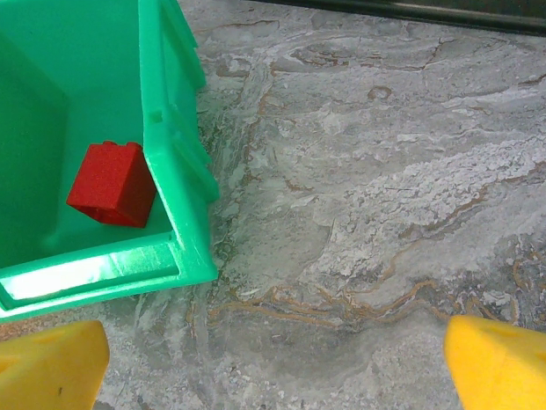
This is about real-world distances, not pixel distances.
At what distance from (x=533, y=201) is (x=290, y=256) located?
12.8 centimetres

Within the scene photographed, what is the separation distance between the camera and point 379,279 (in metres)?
0.174

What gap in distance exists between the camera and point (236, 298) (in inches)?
7.23

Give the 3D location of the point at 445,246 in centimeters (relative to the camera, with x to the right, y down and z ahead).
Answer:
(8.8, 2.1, 17.4)

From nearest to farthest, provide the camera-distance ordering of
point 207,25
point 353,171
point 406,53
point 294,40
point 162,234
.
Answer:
1. point 162,234
2. point 353,171
3. point 406,53
4. point 294,40
5. point 207,25

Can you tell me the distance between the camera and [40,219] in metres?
0.207

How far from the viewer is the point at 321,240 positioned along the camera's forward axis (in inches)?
7.36

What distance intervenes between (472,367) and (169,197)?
11.6 cm

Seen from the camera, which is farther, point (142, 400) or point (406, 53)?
point (406, 53)

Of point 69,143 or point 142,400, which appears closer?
point 142,400

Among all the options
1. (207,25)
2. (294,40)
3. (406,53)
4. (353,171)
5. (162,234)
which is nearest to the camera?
(162,234)

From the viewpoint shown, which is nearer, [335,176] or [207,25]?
[335,176]

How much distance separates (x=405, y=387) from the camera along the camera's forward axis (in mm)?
154

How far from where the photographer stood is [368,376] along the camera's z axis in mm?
158

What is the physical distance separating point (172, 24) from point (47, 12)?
3.41 inches

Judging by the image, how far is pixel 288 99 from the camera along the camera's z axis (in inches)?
8.94

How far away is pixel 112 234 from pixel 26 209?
0.049 meters

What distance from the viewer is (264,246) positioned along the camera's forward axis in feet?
0.629

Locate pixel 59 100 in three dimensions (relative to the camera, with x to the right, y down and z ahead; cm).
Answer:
(-15.7, -7.7, 25.0)

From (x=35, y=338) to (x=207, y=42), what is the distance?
240 mm

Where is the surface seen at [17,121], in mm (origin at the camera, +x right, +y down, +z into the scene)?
(-155, -50, 206)

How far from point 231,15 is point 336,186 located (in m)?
0.170

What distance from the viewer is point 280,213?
19.8 cm
